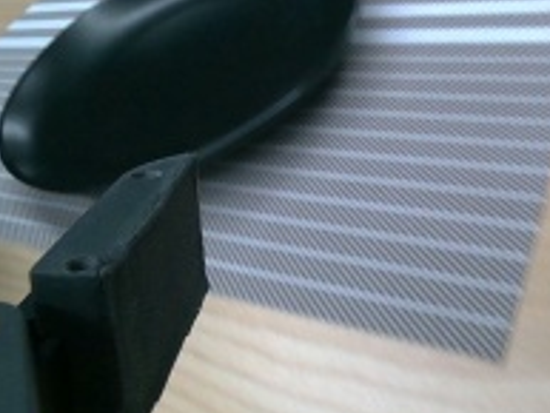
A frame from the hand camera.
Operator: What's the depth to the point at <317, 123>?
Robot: Somewhere near 0.289 m.
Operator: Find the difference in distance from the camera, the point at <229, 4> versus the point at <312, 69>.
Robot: The point at <229, 4> is 0.110 m farther back.
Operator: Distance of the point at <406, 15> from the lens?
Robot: It's roughly 0.317 m from the lens.
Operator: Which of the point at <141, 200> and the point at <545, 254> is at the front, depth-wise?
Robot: The point at <141, 200>, by the look of it.
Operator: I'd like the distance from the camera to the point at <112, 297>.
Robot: 0.073 m or so.
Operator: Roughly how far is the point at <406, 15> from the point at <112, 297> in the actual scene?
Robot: I get 0.282 m.
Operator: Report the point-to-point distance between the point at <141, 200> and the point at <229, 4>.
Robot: 0.322 m or so.
